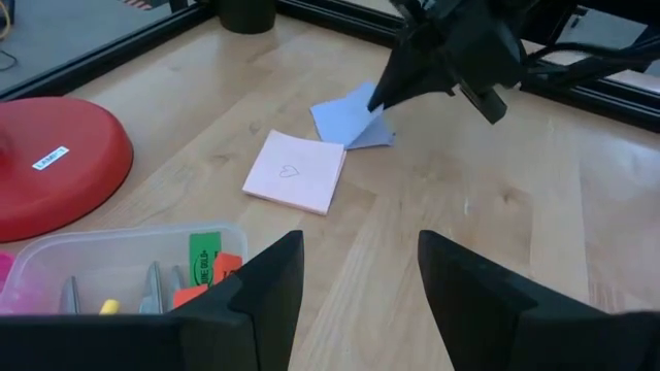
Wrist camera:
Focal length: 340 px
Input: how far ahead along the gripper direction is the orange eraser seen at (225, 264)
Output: The axial distance from the jaws to the orange eraser seen at (225, 264) is 0.086 metres.
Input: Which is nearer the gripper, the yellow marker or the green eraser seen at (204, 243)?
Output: Considering the green eraser seen at (204, 243) and the yellow marker, the one nearest the gripper tips turns out to be the green eraser.
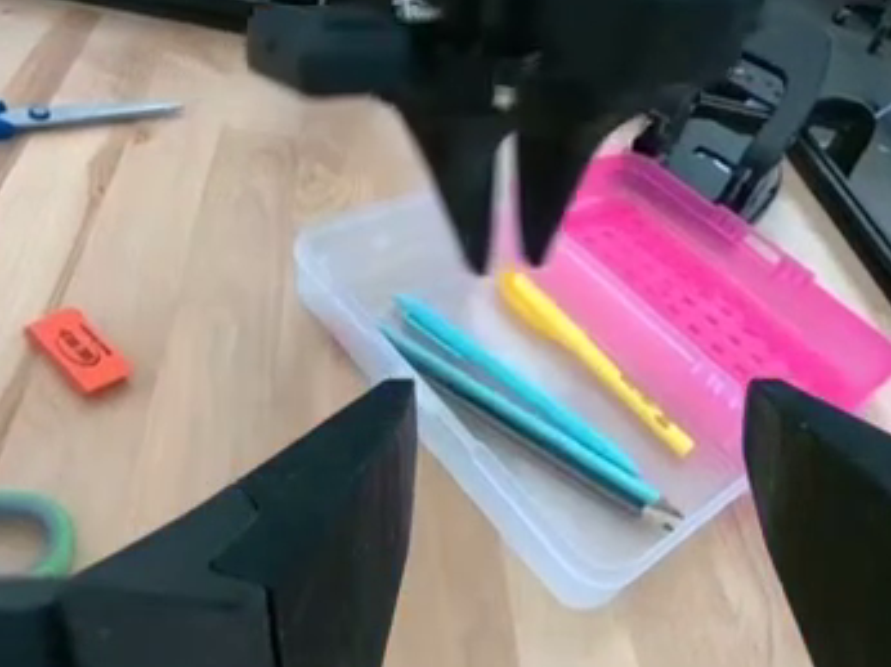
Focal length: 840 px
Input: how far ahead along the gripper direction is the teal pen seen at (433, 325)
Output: The axial distance from the jaws to the teal pen seen at (433, 325) is 0.268 metres.
